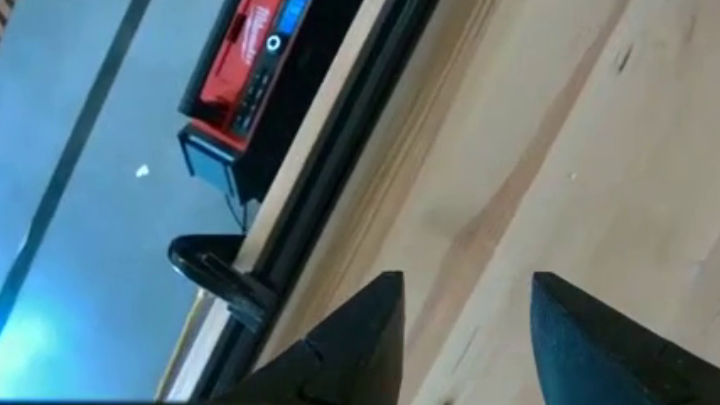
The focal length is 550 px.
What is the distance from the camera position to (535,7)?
281 mm

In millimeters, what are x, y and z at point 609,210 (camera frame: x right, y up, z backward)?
(122, -4, -256)

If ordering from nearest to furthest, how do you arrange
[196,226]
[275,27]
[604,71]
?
[604,71] < [275,27] < [196,226]

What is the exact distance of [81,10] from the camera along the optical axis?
1818 millimetres

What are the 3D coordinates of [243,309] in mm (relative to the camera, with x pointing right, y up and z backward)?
(-64, -60, -314)

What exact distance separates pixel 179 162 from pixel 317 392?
1593mm

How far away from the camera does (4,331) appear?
186.1 centimetres

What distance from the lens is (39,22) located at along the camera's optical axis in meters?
1.907

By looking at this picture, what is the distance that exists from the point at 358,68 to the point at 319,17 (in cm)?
67.8

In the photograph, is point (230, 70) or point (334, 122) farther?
point (230, 70)

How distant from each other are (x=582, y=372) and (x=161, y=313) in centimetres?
161.4

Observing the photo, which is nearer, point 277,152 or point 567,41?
point 567,41

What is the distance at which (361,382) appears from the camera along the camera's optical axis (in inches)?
2.55

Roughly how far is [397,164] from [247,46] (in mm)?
721

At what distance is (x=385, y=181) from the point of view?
314 mm

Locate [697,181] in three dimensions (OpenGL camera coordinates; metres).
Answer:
(0.158, 0.010, -0.238)

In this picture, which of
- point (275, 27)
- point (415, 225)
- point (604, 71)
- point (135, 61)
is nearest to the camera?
point (604, 71)

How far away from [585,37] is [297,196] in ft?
0.584

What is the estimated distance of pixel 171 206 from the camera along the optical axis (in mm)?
1573

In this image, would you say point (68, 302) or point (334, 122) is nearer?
point (334, 122)

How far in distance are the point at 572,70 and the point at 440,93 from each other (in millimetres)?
72

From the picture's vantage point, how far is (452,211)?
293 mm

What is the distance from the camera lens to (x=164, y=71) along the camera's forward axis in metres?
1.631
